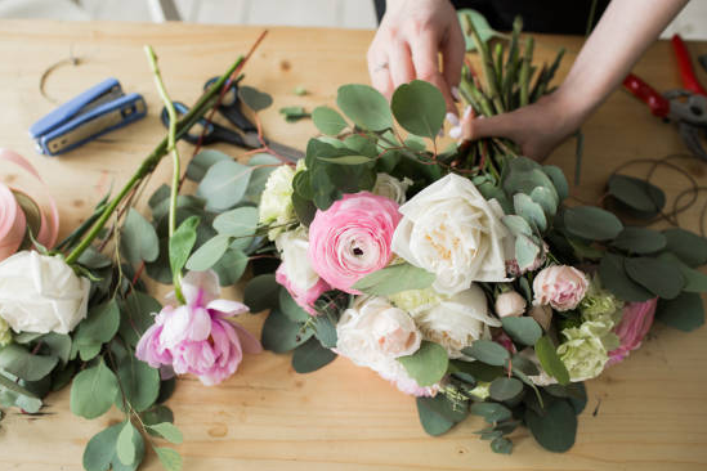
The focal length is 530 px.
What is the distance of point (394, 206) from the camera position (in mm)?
510

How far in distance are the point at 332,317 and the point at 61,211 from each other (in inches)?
18.0

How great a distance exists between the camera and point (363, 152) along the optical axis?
0.54 metres

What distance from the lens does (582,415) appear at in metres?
0.67

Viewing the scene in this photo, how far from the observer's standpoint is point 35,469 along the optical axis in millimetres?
604

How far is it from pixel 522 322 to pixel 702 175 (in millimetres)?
546

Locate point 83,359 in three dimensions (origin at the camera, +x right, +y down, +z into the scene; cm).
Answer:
(-32, 15, 61)

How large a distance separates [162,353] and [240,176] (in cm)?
24

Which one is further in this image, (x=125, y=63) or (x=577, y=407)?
(x=125, y=63)

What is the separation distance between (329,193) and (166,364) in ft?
1.03

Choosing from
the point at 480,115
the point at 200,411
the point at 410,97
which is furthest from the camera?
the point at 480,115

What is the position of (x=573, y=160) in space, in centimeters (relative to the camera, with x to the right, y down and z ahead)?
(35, -12, 85)

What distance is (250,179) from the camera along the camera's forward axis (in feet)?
2.19

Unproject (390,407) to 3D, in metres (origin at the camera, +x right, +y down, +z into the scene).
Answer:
(0.05, 0.21, 0.66)

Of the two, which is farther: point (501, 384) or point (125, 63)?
point (125, 63)

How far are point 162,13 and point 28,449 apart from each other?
85 centimetres

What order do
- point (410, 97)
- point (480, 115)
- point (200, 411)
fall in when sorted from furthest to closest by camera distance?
point (480, 115) > point (200, 411) > point (410, 97)

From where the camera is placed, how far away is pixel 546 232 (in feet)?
1.70

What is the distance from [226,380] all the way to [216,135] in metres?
0.38

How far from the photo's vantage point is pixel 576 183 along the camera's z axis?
2.71 ft

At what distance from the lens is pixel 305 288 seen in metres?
0.53

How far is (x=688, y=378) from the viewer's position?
0.70m

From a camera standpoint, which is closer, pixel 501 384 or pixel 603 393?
pixel 501 384
